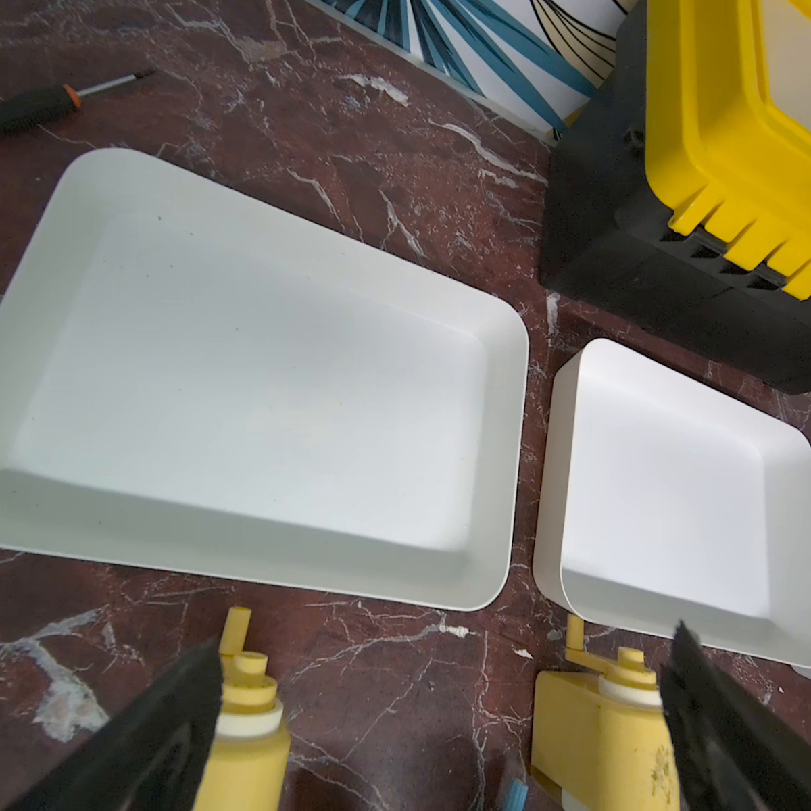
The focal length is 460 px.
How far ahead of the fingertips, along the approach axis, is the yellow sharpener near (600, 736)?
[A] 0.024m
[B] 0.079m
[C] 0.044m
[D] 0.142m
[B]
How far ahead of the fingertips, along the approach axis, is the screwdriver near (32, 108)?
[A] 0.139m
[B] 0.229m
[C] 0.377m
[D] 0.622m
[B]
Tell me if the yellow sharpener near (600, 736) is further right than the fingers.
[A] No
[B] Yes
[B]
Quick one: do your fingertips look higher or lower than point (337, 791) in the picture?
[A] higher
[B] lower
[A]
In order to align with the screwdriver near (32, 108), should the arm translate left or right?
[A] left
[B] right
[A]
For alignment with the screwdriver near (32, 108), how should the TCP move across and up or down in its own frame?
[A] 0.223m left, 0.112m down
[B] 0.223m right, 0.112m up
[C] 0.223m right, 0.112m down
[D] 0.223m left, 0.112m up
[D]
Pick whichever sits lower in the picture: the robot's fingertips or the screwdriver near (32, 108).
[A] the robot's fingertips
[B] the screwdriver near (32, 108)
[A]
